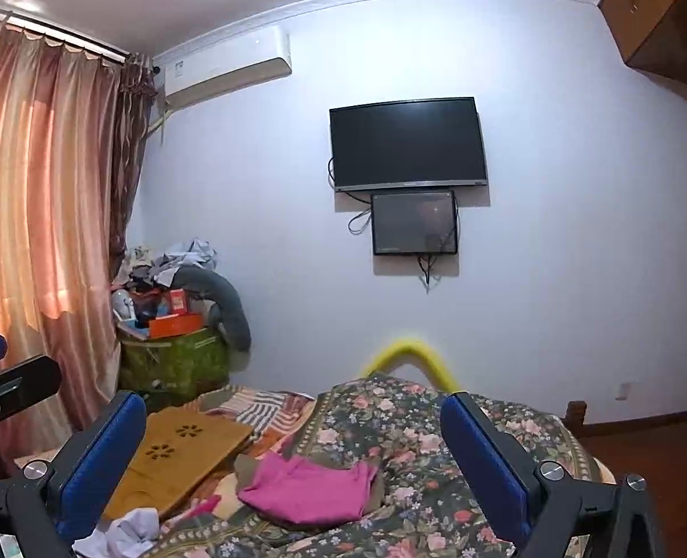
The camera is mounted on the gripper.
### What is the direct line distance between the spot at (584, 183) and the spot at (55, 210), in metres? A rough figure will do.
2.68 m

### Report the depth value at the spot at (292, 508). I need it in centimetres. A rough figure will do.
54 cm

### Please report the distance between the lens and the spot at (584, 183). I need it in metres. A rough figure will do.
1.41 m

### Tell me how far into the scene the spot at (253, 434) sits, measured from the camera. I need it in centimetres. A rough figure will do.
101 cm

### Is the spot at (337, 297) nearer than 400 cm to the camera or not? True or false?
true

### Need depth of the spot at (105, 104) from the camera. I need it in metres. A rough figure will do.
1.66 m

